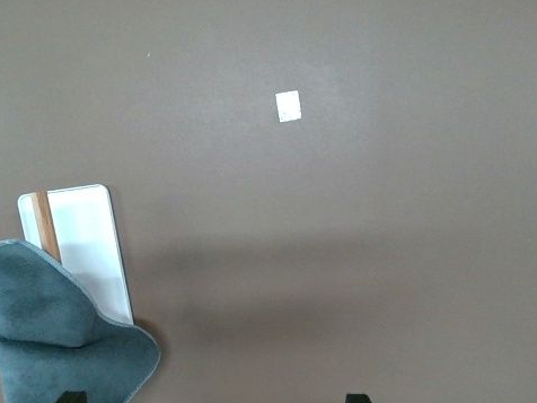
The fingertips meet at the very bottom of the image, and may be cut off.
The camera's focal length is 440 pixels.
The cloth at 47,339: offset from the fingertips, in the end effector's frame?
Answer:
Left 17.3 centimetres, down 5.3 centimetres, forward 23.3 centimetres.
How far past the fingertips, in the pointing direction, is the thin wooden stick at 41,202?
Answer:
24.2 centimetres.
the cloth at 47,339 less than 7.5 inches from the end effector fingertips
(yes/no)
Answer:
No.
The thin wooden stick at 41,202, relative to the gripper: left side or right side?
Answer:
Left.
